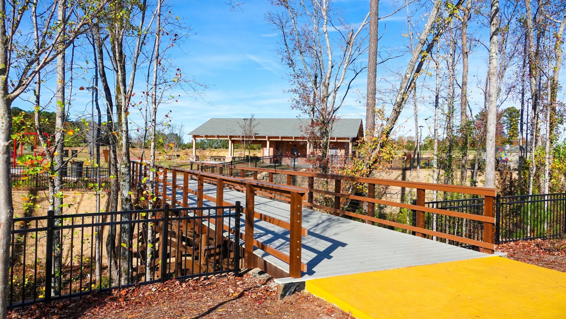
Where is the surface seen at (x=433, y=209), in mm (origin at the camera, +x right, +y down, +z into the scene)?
(2638, 874, 6281)

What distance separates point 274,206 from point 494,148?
6729mm

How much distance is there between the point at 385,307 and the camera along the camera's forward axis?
11.8 feet

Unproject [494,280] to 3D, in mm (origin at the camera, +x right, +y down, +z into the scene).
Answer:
(2645, 1514, 4473)

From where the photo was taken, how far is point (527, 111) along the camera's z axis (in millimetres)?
20062

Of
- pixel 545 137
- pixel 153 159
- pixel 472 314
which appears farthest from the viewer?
pixel 545 137

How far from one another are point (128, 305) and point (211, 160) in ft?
115

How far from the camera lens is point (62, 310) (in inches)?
170

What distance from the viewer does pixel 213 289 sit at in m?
5.05

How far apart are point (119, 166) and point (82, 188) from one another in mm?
10327

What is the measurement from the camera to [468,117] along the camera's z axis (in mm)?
21766

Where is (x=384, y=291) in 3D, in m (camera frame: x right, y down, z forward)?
(1.15, 1.50, 4.05)

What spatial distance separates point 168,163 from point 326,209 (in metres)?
29.5

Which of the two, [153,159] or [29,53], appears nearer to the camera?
[29,53]

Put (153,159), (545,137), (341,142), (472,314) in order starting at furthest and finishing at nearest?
1. (341,142)
2. (545,137)
3. (153,159)
4. (472,314)

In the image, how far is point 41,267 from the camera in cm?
1582

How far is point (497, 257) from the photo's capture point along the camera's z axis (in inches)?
221

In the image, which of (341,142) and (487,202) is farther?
(341,142)

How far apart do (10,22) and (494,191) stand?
7233 mm

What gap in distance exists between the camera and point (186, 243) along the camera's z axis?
5.23m

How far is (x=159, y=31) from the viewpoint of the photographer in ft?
32.7

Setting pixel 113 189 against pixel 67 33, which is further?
pixel 113 189

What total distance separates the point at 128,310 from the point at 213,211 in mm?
4694
